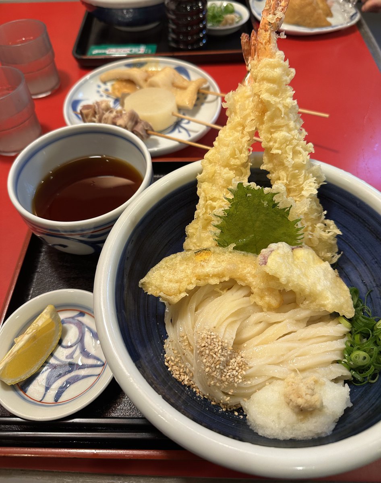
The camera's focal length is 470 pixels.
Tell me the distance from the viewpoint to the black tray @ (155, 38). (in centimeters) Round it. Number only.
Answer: 54
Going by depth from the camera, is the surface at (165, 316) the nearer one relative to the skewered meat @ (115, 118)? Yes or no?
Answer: Yes.
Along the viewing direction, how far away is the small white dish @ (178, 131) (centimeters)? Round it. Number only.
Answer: 44
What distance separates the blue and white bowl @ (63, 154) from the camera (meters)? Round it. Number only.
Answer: 0.36
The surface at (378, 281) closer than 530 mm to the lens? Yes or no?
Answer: Yes.
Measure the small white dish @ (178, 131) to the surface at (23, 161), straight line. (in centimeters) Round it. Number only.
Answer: 16
